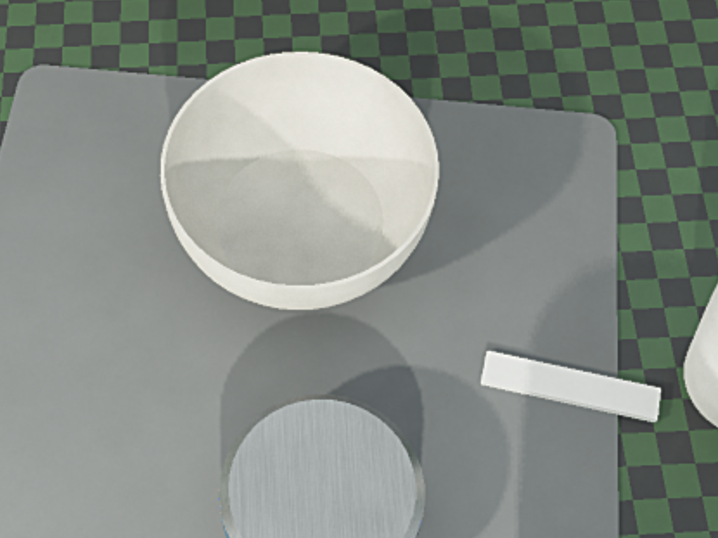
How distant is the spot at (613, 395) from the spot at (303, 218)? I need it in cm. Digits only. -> 16.5
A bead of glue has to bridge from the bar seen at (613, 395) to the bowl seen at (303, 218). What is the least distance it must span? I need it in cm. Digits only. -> 5.7
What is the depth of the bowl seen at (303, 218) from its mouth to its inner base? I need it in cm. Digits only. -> 5.0
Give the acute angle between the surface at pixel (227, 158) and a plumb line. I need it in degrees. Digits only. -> 41
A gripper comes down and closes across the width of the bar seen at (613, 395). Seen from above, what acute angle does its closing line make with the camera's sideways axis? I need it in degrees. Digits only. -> 82
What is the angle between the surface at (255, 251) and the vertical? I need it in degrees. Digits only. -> 90
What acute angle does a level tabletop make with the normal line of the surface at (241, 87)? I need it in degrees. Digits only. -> 7
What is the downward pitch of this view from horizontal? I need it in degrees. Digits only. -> 63
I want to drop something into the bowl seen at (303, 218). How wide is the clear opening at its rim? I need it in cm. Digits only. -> 12.0
